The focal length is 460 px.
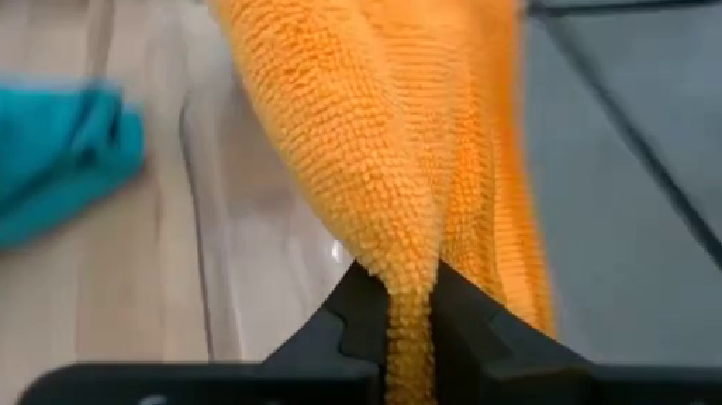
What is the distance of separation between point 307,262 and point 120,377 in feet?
0.896

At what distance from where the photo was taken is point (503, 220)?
0.400ft

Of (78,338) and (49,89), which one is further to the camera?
(49,89)

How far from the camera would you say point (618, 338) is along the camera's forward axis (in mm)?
1224

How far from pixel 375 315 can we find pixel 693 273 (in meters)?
1.637

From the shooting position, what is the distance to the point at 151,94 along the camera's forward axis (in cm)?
35.5

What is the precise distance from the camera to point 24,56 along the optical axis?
1.153 feet

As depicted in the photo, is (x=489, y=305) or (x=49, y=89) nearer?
(x=489, y=305)

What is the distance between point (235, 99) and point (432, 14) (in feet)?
0.919

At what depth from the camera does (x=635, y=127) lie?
1.660 meters

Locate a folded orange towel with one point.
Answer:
(372,131)

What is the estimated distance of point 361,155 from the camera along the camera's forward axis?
3.61 inches

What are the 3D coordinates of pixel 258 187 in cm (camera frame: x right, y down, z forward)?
(-7.4, -1.1, 32.9)

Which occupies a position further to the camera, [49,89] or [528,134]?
[528,134]

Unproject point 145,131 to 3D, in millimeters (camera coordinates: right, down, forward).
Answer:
(-161, -53, 337)

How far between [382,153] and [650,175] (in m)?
1.748

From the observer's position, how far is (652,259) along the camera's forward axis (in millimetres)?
1378

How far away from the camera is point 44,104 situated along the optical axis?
0.279m
